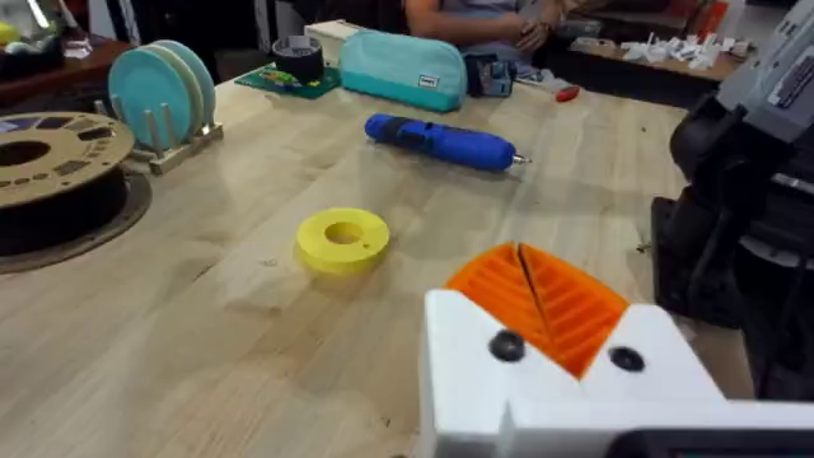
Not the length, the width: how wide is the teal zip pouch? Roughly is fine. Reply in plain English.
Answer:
The real-world width of the teal zip pouch is close to 11cm.
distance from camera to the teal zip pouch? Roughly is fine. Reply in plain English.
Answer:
The estimated depth of the teal zip pouch from the camera is 77cm.
